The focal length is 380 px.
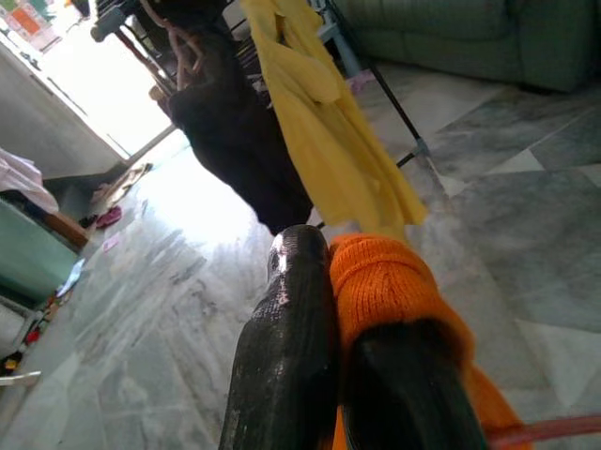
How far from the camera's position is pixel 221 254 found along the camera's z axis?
4.995 ft

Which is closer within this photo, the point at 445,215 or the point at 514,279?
the point at 514,279

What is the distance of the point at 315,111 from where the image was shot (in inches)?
22.79

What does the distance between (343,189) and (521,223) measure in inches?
22.91

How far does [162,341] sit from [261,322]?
1.444m

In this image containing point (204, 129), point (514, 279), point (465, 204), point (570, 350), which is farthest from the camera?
point (465, 204)

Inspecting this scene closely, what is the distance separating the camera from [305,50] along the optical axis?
60.1 centimetres

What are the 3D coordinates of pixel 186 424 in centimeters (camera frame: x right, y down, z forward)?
(-32.6, 55.9, 106.7)

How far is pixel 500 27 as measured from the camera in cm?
105.6

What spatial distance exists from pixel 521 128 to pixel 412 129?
0.315m

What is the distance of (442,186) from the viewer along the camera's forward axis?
114.8 centimetres

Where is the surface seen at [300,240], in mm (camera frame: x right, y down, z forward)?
(-1, 3, 76)

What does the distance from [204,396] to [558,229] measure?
1.028 metres

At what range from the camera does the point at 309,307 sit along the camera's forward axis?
0.061m

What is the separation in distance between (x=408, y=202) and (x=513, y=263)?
0.303 meters

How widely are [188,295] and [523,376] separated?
1126 mm

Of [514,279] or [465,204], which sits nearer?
[514,279]

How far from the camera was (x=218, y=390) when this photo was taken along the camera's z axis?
108.8cm

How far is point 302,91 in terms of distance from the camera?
0.561 metres

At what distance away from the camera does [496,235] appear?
0.954 meters

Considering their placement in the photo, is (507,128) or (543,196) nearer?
(543,196)

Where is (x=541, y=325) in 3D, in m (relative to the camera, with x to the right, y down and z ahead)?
(0.500, 0.212, 0.796)

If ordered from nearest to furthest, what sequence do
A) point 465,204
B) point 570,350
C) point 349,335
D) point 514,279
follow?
point 349,335
point 570,350
point 514,279
point 465,204
